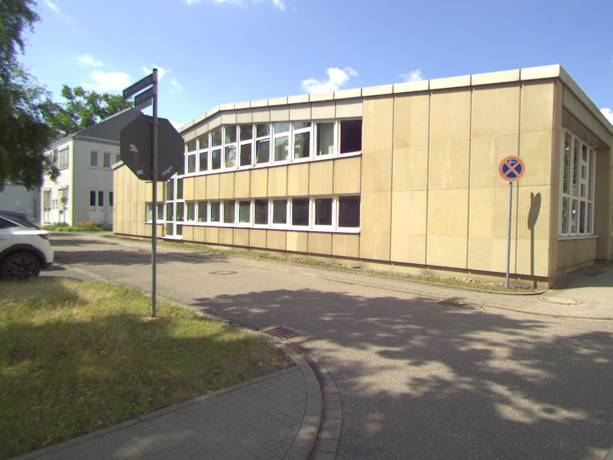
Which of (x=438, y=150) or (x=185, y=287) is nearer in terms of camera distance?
(x=185, y=287)

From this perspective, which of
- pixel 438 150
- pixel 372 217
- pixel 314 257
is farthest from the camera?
pixel 314 257

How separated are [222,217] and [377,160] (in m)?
9.37

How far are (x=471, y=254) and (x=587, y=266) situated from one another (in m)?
5.75

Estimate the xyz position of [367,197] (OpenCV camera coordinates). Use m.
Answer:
(1.98, -1.01, 12.86)

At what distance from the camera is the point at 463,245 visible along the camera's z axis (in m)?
10.5

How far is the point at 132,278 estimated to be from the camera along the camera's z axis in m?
10.3

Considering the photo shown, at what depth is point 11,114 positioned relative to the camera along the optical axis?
47.8 ft

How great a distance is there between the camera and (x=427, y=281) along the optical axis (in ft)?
32.7

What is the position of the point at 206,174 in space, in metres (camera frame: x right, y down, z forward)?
(-4.95, -2.66, 20.02)

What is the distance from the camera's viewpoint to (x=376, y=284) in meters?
9.72

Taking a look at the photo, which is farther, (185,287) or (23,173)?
(23,173)

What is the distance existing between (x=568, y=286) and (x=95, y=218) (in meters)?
38.9

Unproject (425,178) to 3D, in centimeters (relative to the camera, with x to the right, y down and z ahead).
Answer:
(343, -142, 1133)

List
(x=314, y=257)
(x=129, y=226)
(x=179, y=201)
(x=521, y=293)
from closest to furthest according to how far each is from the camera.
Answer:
1. (x=521, y=293)
2. (x=314, y=257)
3. (x=179, y=201)
4. (x=129, y=226)

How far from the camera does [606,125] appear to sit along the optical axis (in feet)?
42.4

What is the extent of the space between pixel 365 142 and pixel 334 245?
3.53 metres

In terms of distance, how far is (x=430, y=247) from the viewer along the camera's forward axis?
11236 mm

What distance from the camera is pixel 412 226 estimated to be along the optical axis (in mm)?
11650

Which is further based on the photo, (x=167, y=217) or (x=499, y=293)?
(x=167, y=217)

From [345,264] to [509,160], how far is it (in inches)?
237

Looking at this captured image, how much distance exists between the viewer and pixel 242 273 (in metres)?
11.2

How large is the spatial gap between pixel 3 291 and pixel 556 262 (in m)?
11.1
